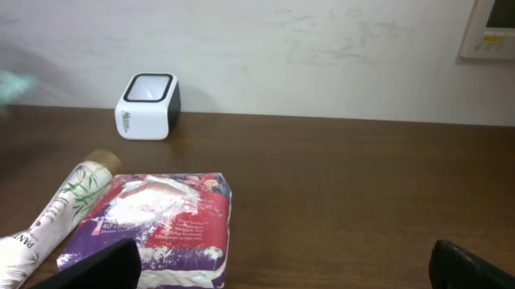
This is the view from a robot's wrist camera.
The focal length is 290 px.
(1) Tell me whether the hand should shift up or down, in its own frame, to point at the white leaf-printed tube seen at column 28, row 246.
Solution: down
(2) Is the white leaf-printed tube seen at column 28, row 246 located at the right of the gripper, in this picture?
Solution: No.
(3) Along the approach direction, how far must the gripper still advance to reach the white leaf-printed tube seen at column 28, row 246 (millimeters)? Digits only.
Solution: 125
